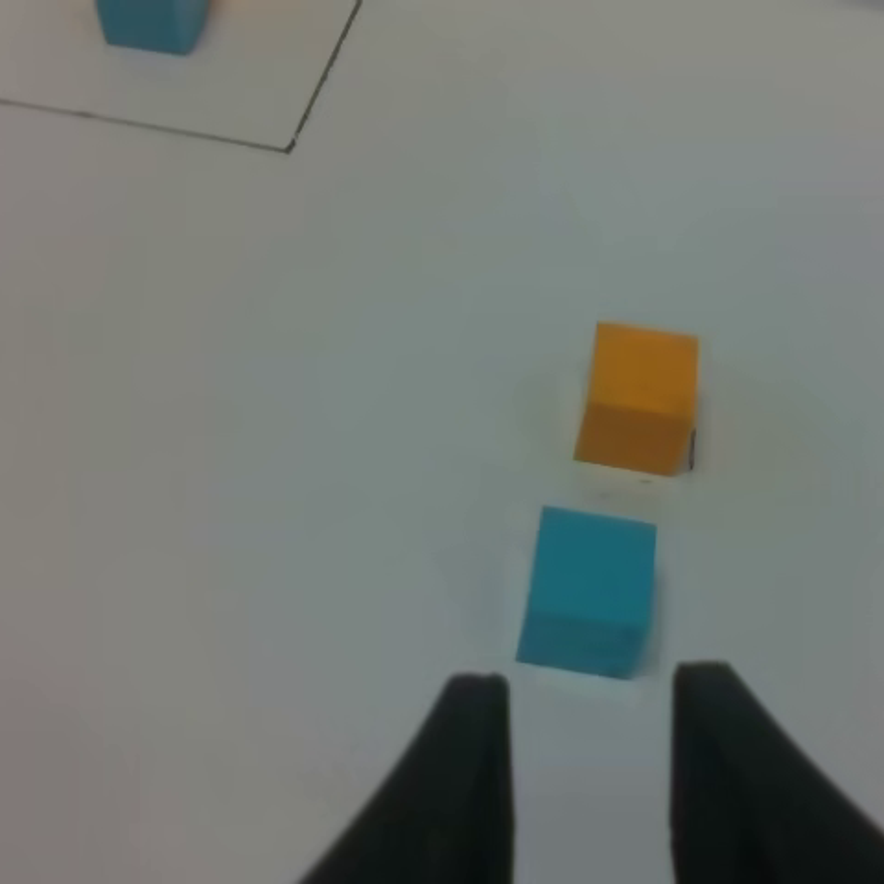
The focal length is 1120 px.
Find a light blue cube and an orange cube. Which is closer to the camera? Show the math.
Light blue cube: pixel (586, 590), depth ≈ 36.1 cm
Orange cube: pixel (639, 396), depth ≈ 41.0 cm
Comparison: 36.1 < 41.0
Closer: light blue cube
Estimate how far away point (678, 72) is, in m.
0.59
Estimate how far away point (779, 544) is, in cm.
42.3
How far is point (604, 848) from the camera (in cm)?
34.7
